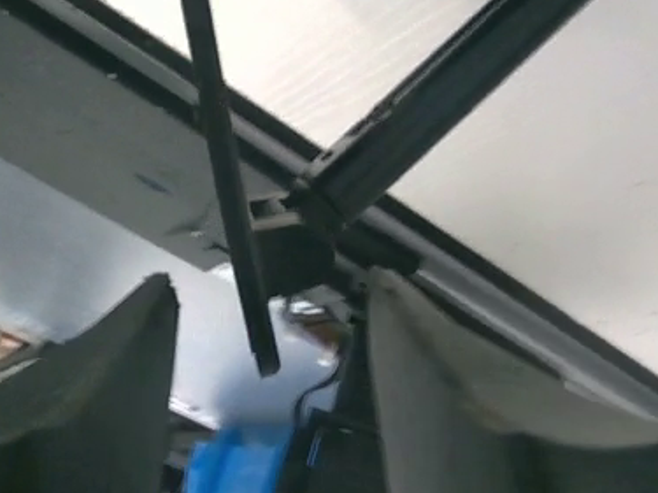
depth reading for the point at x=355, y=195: 14 cm
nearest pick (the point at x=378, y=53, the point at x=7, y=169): the point at x=378, y=53
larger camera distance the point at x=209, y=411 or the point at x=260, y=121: the point at x=209, y=411
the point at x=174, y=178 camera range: 34 cm
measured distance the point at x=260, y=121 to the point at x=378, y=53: 7 cm
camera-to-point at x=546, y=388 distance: 9 cm
